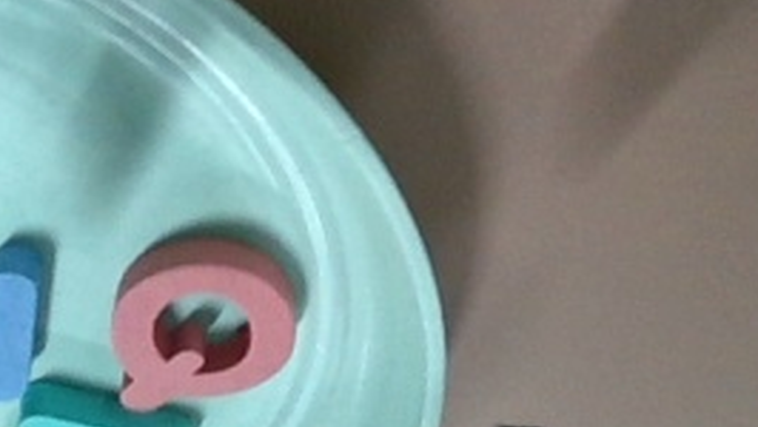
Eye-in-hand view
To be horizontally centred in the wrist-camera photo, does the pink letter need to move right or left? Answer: Right
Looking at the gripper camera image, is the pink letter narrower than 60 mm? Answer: Yes
